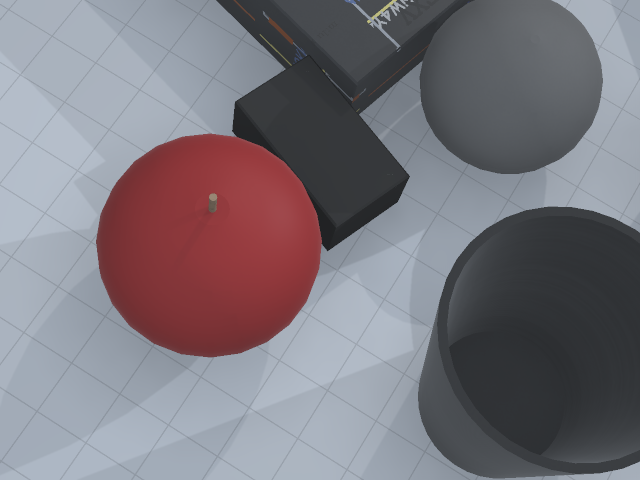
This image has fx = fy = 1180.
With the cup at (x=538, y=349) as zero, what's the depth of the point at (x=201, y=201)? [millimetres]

-67 mm

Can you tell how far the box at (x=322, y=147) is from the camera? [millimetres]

434 mm

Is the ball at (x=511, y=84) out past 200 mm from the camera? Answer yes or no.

Yes

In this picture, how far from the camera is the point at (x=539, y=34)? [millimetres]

414 mm

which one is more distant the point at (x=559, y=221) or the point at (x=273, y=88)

The point at (x=273, y=88)

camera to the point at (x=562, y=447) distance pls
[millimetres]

415 mm

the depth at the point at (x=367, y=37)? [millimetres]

441 mm

